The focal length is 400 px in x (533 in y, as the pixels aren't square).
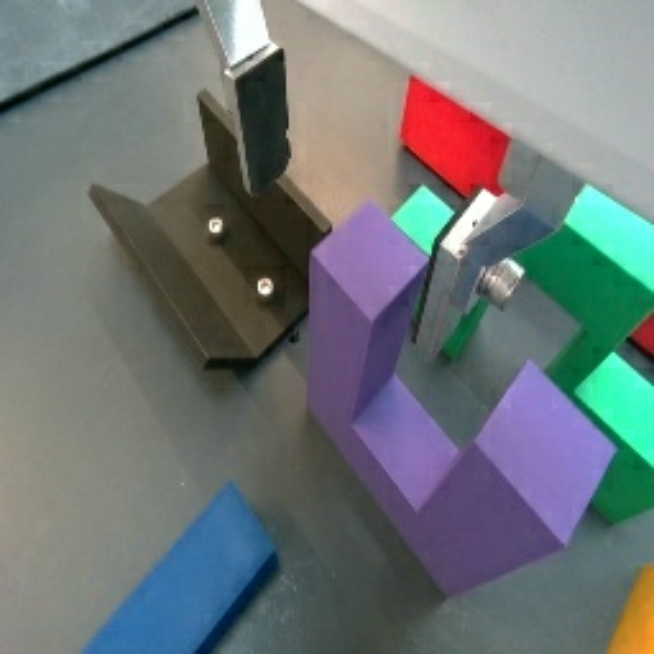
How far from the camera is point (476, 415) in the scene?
0.738 ft

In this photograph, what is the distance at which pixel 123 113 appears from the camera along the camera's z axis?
1.046 ft

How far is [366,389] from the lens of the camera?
0.168m

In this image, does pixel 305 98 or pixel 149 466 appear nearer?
pixel 149 466

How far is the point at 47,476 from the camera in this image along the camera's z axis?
0.202 meters

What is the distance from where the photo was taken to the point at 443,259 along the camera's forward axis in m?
0.109

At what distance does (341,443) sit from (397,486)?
0.041 m

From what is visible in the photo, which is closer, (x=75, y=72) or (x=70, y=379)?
(x=70, y=379)

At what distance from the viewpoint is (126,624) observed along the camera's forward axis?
0.152 m

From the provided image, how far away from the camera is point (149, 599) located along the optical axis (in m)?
0.155

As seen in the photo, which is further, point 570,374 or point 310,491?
point 310,491

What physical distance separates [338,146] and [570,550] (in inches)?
9.75

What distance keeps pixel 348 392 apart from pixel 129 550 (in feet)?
0.399

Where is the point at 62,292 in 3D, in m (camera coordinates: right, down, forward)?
(-0.161, -0.016, 0.247)

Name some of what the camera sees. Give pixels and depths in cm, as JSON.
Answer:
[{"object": "dark fixture", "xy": [220, 256], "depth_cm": 25.5}]

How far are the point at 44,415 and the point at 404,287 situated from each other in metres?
0.201

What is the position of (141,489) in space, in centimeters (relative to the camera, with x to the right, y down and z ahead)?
(-9.0, 6.2, 20.1)

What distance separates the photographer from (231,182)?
0.270 m
